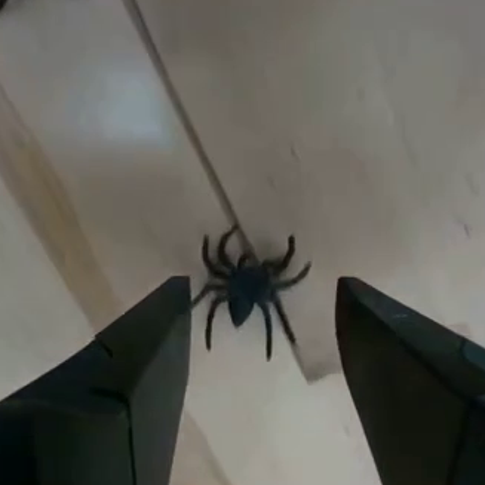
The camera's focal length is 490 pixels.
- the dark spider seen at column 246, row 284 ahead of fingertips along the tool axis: 0.4 inches.
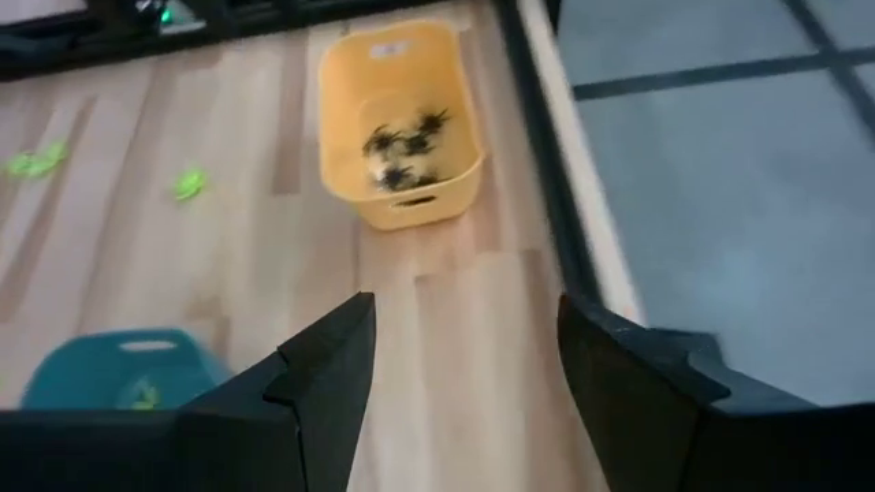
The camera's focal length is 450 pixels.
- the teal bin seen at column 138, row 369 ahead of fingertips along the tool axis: 5.6 inches.
